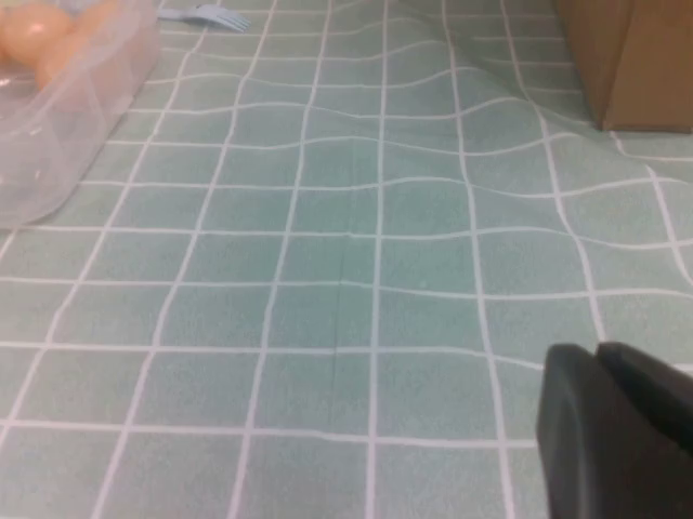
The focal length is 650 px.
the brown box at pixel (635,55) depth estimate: 356 mm
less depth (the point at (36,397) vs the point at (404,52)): The point at (36,397)
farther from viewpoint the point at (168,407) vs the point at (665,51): The point at (665,51)
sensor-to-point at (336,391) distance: 258 mm
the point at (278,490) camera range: 230 mm
